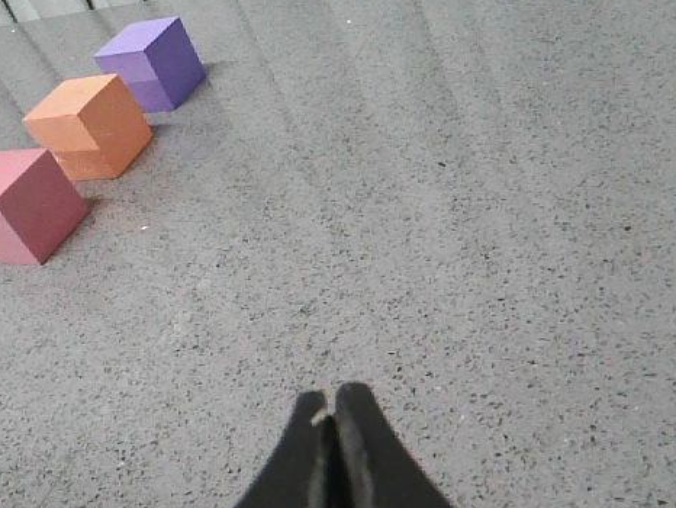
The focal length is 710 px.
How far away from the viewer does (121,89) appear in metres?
0.582

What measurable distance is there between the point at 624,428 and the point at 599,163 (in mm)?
165

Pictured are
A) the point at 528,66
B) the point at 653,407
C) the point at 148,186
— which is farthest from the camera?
the point at 148,186

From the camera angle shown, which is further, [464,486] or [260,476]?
[464,486]

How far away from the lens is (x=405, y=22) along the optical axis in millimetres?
604

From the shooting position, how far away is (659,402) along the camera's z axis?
10.55 inches

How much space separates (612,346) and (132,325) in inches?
10.59

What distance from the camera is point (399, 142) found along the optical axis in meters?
0.468

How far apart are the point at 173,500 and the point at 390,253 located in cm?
16.6

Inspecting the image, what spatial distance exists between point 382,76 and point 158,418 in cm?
31.6

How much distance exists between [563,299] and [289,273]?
0.156m

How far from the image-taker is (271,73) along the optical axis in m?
0.629

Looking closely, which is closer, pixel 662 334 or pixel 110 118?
pixel 662 334

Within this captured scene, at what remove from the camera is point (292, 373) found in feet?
1.137

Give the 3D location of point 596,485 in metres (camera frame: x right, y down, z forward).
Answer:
(0.091, 0.082, 0.253)

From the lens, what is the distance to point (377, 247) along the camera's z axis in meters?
0.395

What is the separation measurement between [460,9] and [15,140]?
0.476 meters

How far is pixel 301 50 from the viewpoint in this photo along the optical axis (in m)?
0.645

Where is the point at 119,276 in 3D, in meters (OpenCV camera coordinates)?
(-0.144, 0.015, 0.471)

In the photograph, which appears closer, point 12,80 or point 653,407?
point 653,407

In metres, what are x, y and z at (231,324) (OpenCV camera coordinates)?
(-0.059, 0.039, 0.392)

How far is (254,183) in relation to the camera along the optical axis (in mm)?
498

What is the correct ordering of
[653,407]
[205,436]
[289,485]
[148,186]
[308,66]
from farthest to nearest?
[308,66] > [148,186] > [205,436] > [653,407] > [289,485]
